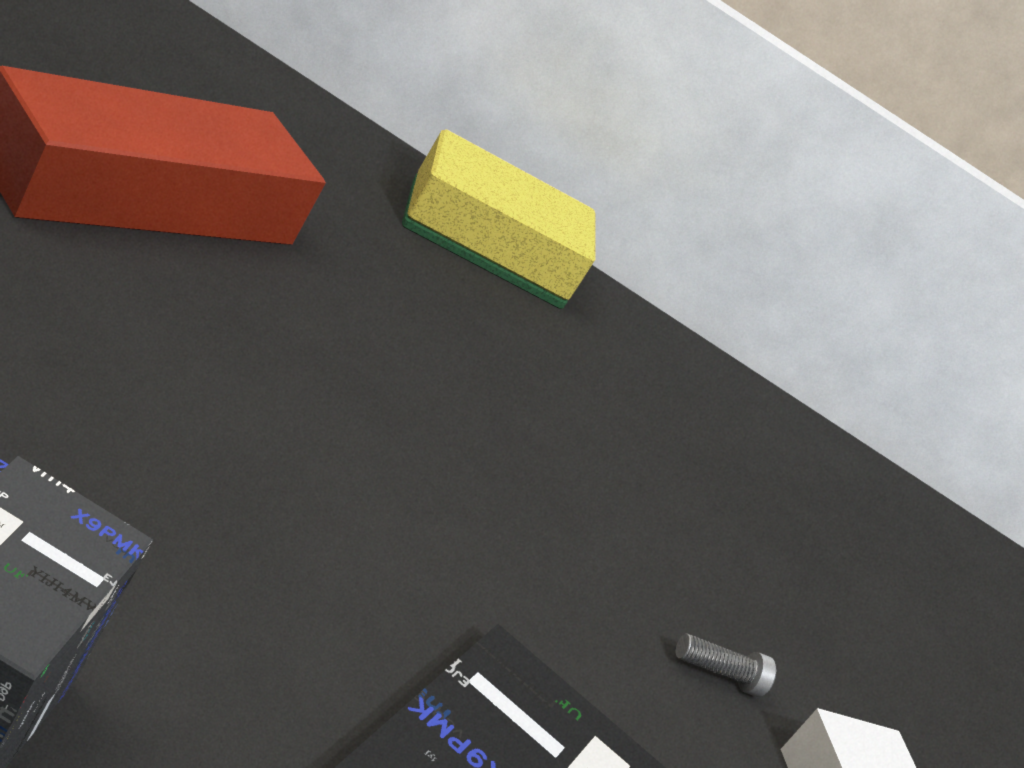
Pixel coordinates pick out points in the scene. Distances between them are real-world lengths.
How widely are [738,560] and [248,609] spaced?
0.30 meters

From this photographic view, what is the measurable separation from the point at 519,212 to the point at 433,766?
412 mm

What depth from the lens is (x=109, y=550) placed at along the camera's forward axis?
0.46 meters

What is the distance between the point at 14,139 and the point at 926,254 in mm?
537

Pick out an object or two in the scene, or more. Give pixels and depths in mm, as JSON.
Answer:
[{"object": "sponge", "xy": [501, 219], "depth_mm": 881}, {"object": "block", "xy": [149, 161], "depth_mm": 714}]

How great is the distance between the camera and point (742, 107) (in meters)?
0.95

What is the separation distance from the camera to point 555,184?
3.272 feet

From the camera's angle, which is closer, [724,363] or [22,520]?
[22,520]

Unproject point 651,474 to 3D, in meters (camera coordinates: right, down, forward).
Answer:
(0.072, 0.046, 0.812)

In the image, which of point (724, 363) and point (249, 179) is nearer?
point (249, 179)

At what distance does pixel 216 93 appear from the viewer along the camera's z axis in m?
0.90

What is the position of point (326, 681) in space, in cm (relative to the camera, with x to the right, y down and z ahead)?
(-6.7, 10.7, 56.8)

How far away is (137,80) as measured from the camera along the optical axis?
2.823ft

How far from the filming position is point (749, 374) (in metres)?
0.98

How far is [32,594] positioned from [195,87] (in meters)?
0.51

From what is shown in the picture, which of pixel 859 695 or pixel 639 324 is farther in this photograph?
pixel 639 324

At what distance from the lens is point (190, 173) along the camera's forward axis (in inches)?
28.84

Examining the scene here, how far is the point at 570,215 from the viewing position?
0.92 meters
